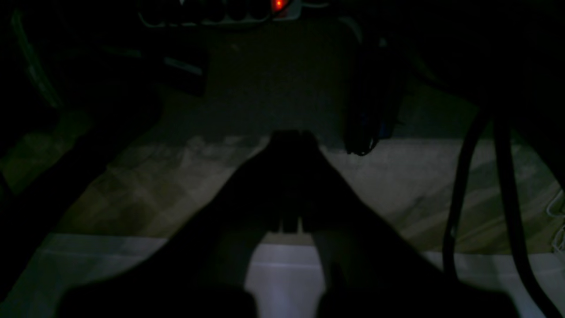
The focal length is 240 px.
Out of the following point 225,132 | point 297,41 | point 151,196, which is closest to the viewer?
point 297,41

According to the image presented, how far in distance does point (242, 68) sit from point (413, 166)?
601 mm

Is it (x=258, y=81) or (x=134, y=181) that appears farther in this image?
(x=134, y=181)

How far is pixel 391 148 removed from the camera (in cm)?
73.7

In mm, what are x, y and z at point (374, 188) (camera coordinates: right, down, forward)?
(305, 93, 835)

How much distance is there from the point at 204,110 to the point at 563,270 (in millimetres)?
1531

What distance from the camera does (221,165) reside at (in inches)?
32.65

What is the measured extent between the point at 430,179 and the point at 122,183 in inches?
44.35

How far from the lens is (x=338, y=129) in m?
0.708

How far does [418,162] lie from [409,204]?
7.45 inches

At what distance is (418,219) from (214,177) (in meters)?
0.783

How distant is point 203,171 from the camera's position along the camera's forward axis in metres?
0.854

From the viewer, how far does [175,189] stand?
0.926 meters

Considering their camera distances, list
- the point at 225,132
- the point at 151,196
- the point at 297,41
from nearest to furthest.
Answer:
the point at 297,41 < the point at 225,132 < the point at 151,196

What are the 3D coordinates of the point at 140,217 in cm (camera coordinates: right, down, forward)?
(-64.6, 24.4, 105.3)

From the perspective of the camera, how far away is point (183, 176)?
878 mm

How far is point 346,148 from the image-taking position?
72.7cm

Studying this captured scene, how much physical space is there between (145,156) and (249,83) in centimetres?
47.7

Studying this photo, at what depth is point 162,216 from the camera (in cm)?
103.7

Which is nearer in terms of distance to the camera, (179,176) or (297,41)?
(297,41)

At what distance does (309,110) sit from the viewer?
2.225 ft

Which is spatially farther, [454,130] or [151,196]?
[151,196]

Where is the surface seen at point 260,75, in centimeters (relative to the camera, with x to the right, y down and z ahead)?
(-7.0, -22.7, 63.0)
